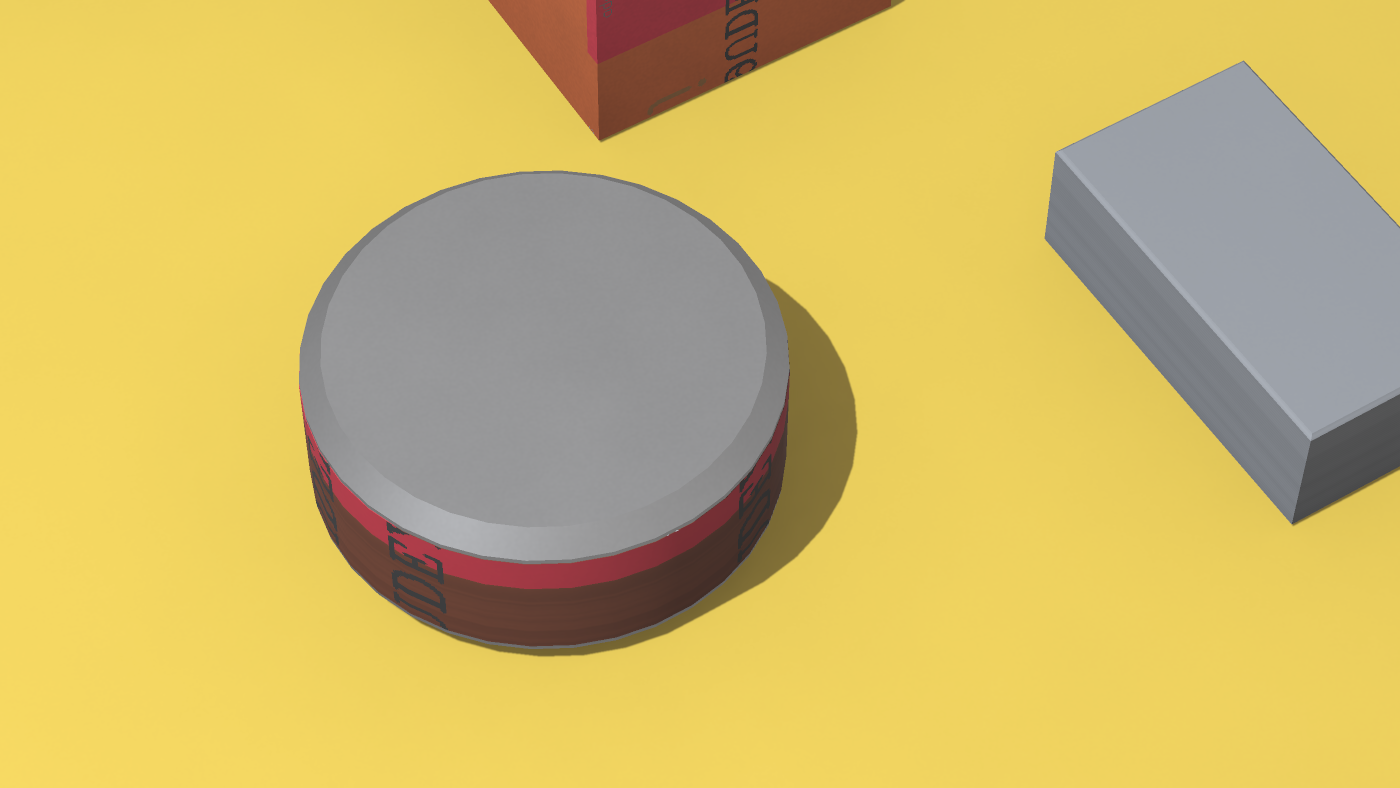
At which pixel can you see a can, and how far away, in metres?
(545, 408), 0.649 metres

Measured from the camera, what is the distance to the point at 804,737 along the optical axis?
0.65 meters

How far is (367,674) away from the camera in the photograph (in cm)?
65.8

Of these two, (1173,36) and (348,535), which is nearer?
(348,535)

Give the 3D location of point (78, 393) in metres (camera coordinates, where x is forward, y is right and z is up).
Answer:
(0.694, -0.113, 0.000)

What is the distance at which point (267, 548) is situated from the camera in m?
0.67

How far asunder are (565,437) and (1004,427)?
0.09m

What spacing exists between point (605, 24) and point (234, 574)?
0.407ft

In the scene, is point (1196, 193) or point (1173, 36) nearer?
point (1196, 193)

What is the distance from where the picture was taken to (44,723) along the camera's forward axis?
0.65m

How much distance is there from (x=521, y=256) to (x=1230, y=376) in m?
0.13

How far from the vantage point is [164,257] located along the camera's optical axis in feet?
2.34

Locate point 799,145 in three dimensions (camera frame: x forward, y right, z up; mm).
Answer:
(730, 19, 48)

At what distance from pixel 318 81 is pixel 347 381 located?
0.348 feet

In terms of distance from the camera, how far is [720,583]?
66.3cm

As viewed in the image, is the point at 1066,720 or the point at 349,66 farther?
the point at 349,66

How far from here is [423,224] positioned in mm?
673

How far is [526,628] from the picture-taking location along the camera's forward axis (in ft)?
2.14
